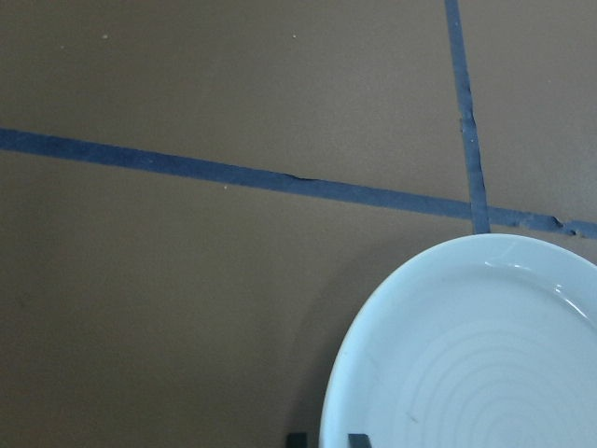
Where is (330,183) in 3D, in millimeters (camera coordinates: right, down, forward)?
(16, -21, 212)

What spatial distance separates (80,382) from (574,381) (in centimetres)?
21.4

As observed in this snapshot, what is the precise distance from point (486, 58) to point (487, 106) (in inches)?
1.49

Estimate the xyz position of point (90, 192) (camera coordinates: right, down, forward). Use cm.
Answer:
(-8.8, -1.4, 18.3)

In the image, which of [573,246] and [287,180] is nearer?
[287,180]

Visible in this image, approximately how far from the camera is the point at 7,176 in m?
0.177

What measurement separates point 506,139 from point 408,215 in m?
0.086

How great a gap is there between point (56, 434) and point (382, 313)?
0.422 feet

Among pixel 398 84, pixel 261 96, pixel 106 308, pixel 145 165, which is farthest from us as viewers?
pixel 398 84

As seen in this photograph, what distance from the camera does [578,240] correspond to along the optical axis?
0.779 feet

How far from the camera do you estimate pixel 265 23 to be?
0.239m

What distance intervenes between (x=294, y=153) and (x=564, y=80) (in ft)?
0.644

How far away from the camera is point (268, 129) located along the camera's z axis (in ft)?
0.704

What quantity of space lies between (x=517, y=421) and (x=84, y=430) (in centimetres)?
17.6

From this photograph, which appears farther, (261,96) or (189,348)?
(261,96)

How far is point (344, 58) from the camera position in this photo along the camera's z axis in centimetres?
24.3

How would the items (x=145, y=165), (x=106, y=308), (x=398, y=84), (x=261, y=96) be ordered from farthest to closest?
(x=398, y=84) → (x=261, y=96) → (x=145, y=165) → (x=106, y=308)

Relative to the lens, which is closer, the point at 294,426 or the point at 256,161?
the point at 294,426

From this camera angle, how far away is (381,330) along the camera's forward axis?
180mm

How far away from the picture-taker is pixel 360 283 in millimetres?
198

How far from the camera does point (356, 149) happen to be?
22.3 cm

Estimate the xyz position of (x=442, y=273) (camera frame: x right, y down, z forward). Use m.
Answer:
(0.064, 0.021, 0.194)

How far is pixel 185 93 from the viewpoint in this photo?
21.1cm
